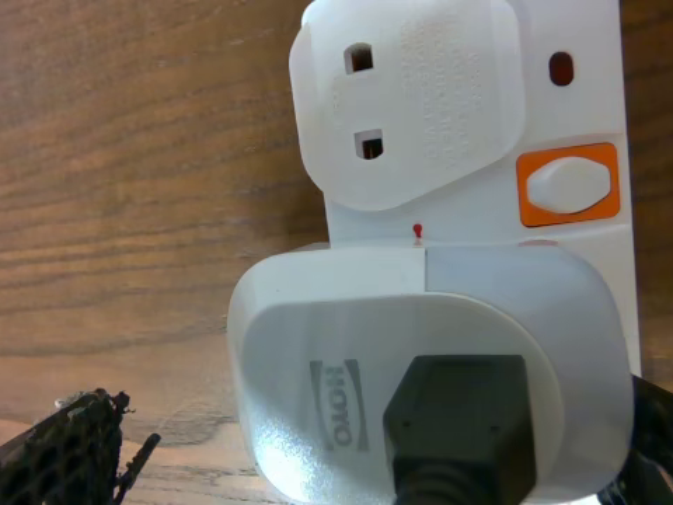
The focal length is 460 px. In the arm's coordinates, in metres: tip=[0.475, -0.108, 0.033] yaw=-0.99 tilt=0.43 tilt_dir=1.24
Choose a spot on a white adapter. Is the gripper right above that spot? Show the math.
White adapter: at (460, 91)
Going straight down, the gripper lands at: (328, 417)
Gap right in the image ≈ 0.024 m
Gap up in the image ≈ 0.066 m
Image right, in the arm's axes = (cos(yaw), sin(yaw)) = (cos(-0.99), sin(-0.99)) = (0.549, -0.836)
Image up, in the arm's axes = (-sin(yaw), cos(yaw)) = (0.836, 0.549)
Move = gap right * image right + gap up * image up = 0.024 * (0.549, -0.836) + 0.066 * (0.836, 0.549) = (0.068, 0.016) m
New position = tip + move = (0.475, -0.108) + (0.068, 0.016) = (0.543, -0.092) m
Distance to move = sqrt(0.068^2 + 0.016^2) = 0.070 m
Lined up (within 0.02 m)? 0.070 >= 0.02, so no
